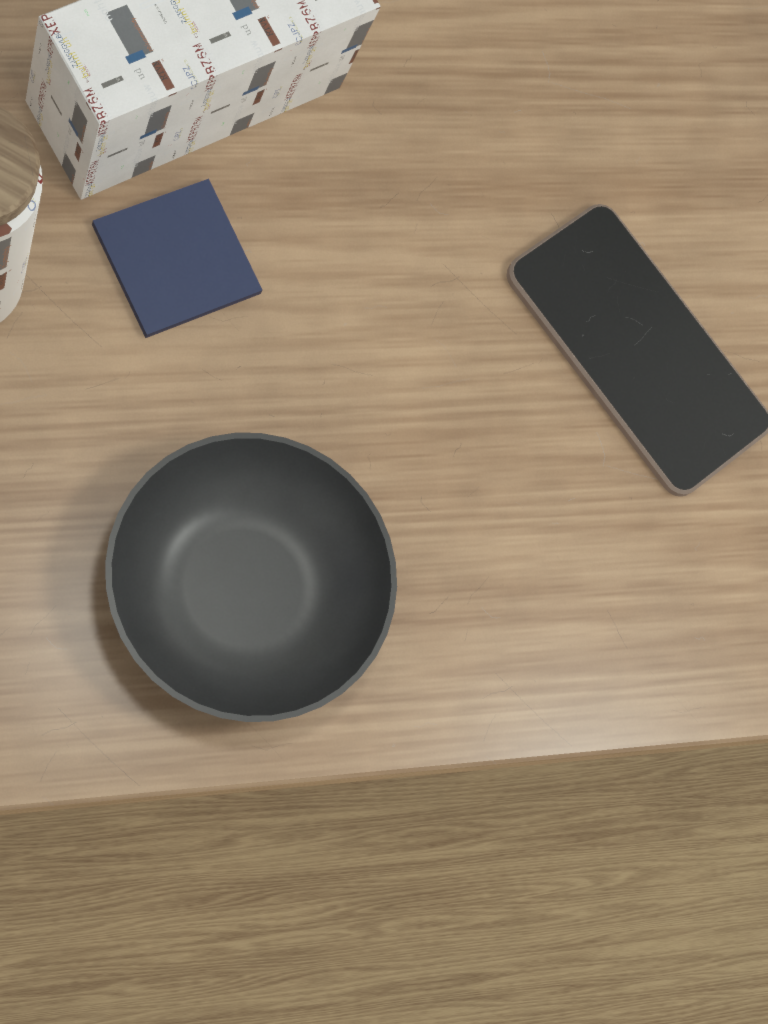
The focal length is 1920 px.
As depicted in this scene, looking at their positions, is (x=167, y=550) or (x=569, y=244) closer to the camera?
(x=167, y=550)

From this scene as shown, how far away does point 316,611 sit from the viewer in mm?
973

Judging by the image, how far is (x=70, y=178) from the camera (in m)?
0.997

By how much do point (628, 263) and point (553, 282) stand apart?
4.7cm

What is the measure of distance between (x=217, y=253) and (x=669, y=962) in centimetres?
90.3

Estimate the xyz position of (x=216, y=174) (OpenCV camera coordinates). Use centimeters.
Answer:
(-8.9, -18.0, 102.2)

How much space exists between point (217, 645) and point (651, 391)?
27.8 cm

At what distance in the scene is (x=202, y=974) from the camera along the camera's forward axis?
5.120ft

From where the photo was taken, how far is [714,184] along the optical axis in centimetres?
109.6

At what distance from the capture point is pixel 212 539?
96.9 centimetres

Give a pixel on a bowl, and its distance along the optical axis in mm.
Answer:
[251,577], 970 mm

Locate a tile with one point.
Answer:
(176,257)

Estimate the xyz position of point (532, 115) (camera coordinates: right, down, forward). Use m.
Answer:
(0.083, -0.223, 1.078)

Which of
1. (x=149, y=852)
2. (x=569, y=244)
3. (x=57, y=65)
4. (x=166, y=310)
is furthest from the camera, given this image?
(x=149, y=852)

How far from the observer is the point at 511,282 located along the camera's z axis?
104.4cm

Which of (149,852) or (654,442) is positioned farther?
(149,852)

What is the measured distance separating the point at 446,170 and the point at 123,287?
19.5 centimetres

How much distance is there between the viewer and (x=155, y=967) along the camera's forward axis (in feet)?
5.094

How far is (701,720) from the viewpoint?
3.331ft
